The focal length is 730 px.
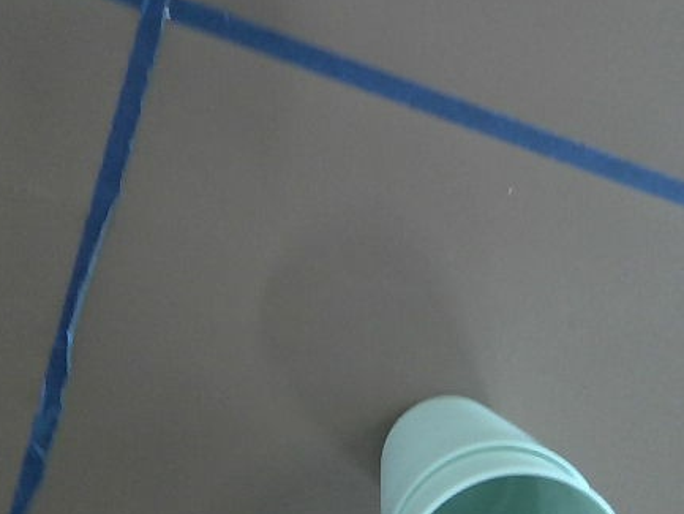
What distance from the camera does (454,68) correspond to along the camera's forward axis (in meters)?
0.295

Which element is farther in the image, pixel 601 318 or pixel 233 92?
pixel 601 318

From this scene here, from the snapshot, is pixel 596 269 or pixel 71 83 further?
pixel 596 269

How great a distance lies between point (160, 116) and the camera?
11.35 inches

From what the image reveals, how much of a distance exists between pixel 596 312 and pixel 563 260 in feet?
0.091

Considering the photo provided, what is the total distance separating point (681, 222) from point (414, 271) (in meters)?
0.118

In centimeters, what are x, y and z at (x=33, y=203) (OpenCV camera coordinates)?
(-11.8, -2.0, 28.9)

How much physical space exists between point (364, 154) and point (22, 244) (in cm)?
13.7

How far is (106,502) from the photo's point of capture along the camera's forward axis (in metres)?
0.304

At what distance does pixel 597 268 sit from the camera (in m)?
0.309

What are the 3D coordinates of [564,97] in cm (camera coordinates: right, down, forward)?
(9.2, -6.6, 30.0)

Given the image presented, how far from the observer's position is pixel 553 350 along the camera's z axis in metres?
0.312

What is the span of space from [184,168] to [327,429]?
0.122 m

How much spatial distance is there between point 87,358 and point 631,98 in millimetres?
245

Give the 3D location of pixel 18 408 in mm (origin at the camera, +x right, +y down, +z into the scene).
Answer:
(-128, 60, 297)

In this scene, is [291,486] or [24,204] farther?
[291,486]

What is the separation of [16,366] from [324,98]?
16.0 centimetres

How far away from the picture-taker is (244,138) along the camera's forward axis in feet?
0.957

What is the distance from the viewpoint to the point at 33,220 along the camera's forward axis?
0.289 meters

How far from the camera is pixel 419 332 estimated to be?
30.7 centimetres

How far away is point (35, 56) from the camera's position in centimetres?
28.2
